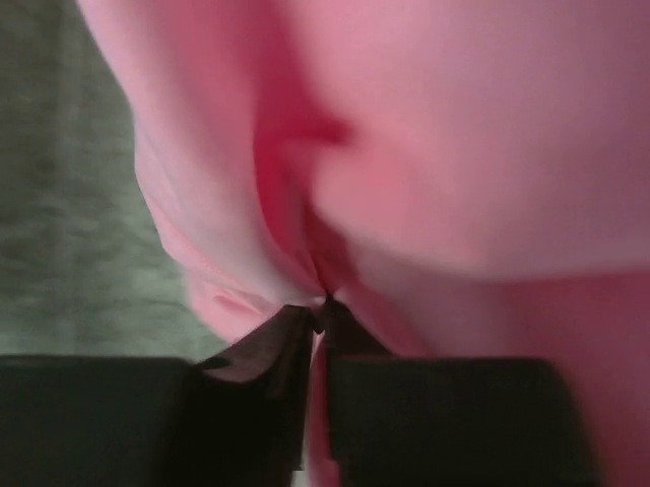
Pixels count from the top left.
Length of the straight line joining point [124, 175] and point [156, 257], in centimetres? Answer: about 4.1 centimetres
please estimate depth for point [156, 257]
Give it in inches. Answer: about 7.5 inches
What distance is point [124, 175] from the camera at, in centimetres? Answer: about 18.3 centimetres
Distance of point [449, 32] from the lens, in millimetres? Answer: about 134 millimetres
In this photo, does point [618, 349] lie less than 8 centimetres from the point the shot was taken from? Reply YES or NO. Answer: NO
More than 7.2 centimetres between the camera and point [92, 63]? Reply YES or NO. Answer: YES
